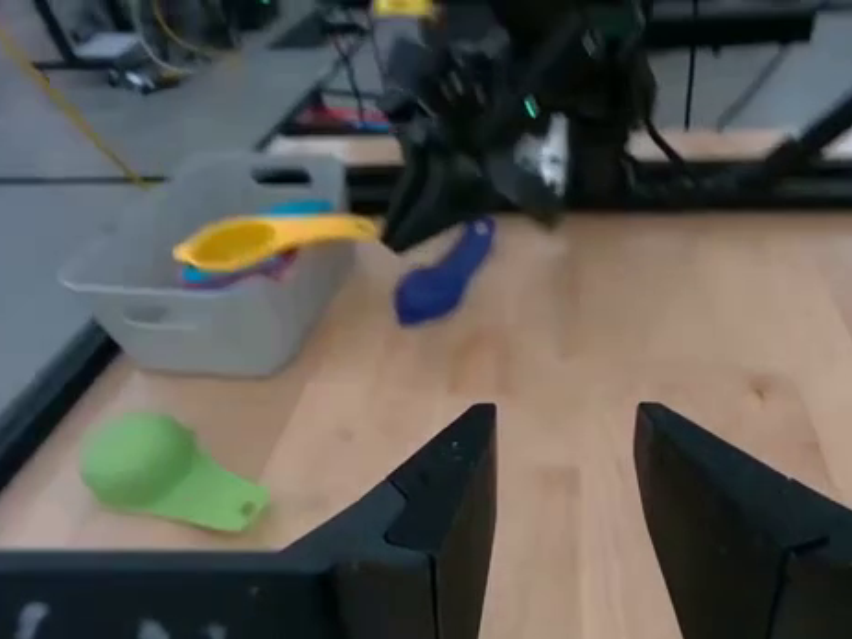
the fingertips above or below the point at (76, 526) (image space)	above
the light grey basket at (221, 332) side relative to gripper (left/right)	left
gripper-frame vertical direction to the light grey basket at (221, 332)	down
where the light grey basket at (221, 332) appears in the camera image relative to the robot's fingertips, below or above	above
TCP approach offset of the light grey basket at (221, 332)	27.1 cm
